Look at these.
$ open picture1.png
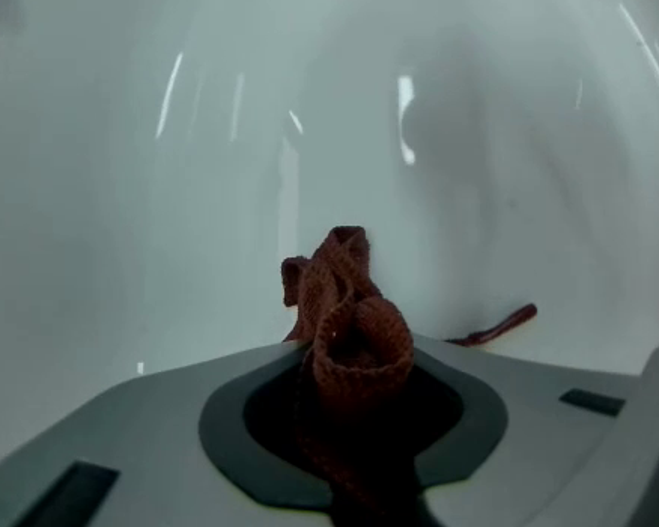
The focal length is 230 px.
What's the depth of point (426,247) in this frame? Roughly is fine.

~11 cm.

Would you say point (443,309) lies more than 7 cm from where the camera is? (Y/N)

Y.

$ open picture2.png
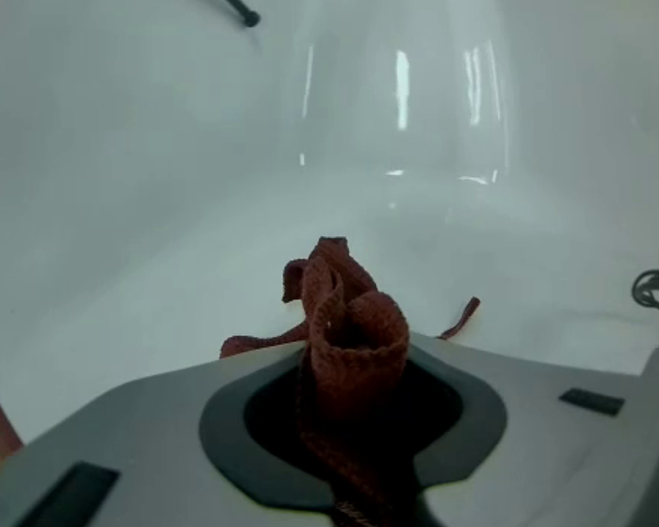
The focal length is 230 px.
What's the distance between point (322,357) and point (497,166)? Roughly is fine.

~43 cm.

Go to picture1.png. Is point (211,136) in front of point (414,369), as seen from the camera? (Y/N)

N.

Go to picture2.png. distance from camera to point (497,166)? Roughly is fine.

~32 cm.

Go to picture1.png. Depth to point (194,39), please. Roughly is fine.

~12 cm.

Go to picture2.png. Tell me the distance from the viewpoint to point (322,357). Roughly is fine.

~8 cm.

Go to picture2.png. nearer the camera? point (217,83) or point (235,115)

Point (217,83).

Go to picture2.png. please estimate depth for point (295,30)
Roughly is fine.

~29 cm.

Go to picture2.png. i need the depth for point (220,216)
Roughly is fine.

~26 cm.

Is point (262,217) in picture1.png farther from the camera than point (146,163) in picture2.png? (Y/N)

N.

